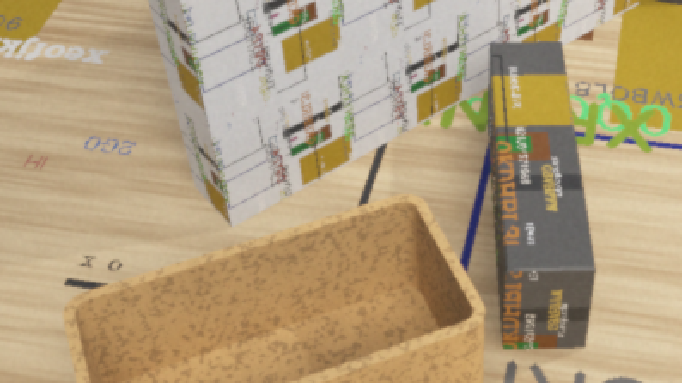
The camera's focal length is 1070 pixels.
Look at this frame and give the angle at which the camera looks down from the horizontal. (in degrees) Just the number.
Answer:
46
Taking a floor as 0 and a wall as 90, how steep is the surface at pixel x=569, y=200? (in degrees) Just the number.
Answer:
0
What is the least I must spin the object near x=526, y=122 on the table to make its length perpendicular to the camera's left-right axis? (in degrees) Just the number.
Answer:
8
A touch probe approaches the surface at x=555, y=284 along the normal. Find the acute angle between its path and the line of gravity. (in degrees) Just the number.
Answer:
90
